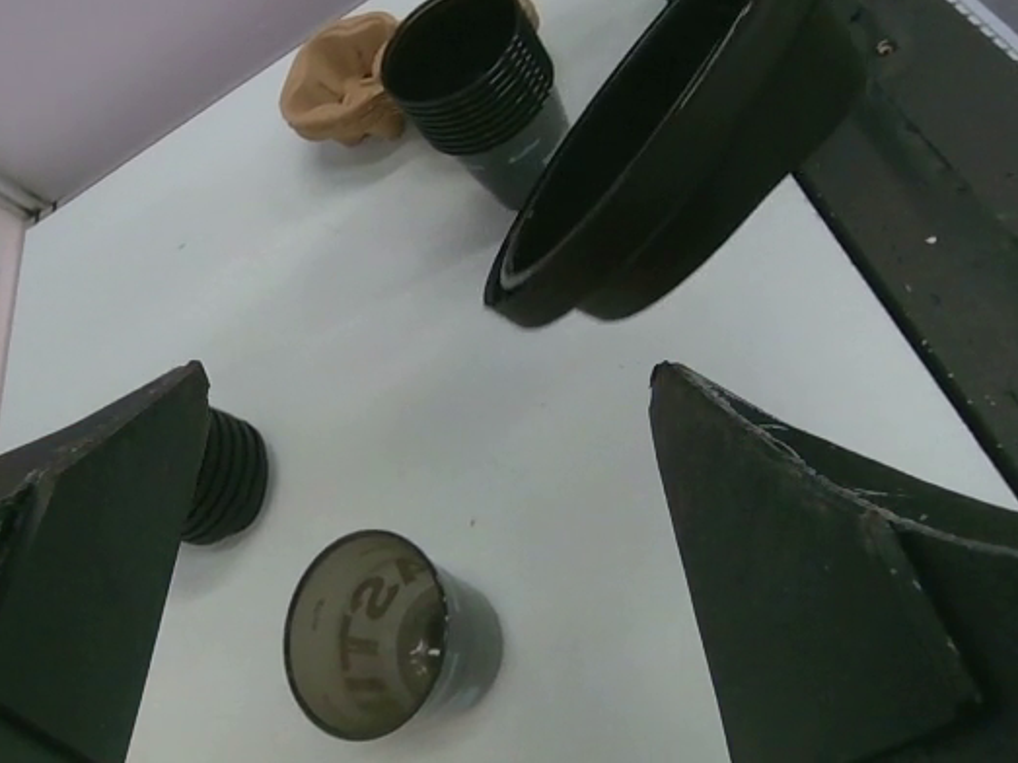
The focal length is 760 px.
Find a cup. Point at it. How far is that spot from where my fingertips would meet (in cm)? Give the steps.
Where the fingertips would meet: at (427, 392), depth ≈ 14.9 cm
Cup: at (394, 641), depth ≈ 41.0 cm
Forward = object depth - fingertip depth = 41.0 - 14.9 = 26.1 cm
Right of the fingertips ≈ -2.1 cm
Down from the fingertips ≈ 16.6 cm
Total distance = sqrt(forward^2 + right^2 + down^2) = sqrt(26.1^2 + (-2.1)^2 + 16.6^2) = 31.0 cm
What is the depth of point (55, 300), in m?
0.773
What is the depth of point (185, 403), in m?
0.136
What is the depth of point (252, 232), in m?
0.662
